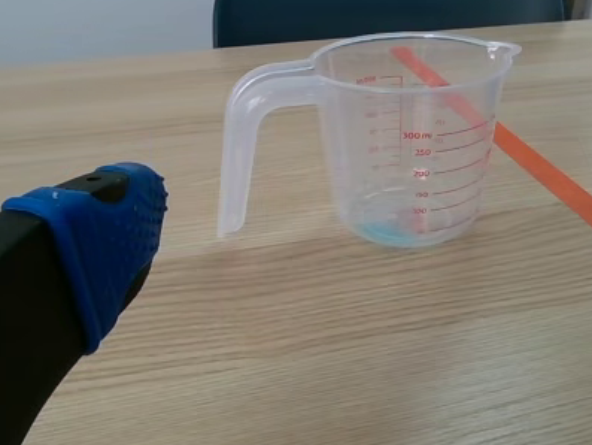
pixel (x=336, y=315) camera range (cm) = 25.0
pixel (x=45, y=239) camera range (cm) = 8.6
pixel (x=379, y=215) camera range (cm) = 28.0
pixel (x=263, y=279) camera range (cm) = 27.6
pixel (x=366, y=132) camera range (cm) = 24.7
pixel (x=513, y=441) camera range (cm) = 19.0
